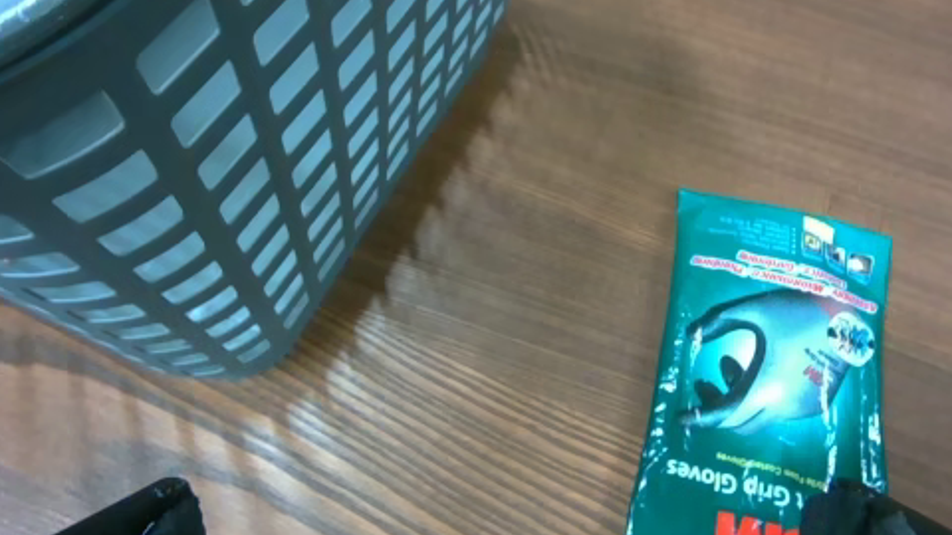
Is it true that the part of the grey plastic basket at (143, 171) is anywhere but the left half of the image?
No

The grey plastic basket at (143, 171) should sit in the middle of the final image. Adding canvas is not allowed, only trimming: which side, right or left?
Right

